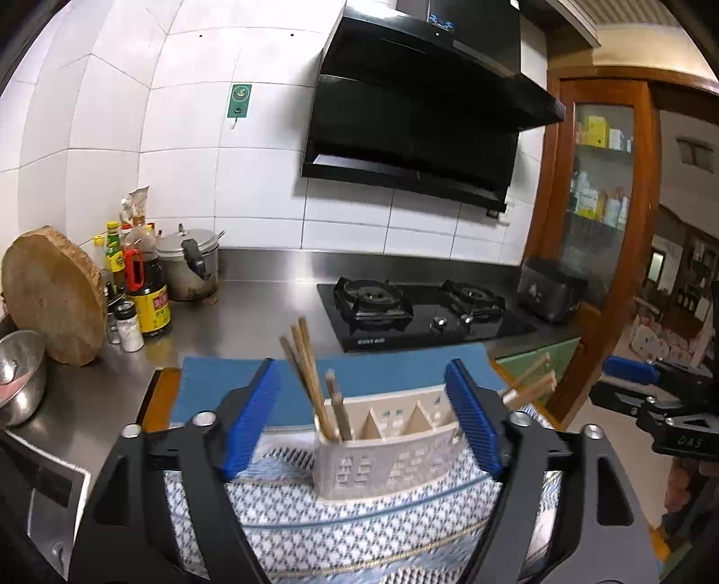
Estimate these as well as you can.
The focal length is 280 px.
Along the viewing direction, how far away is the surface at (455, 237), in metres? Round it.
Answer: ~1.17 metres.
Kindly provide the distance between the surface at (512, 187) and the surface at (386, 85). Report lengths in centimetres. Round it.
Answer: ~80 centimetres.
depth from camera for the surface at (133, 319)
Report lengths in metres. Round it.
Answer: ~0.46 metres.
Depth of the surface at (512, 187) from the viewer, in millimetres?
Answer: ~1162 millimetres.
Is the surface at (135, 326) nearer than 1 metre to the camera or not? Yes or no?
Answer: Yes.
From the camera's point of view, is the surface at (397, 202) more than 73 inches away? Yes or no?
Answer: No.
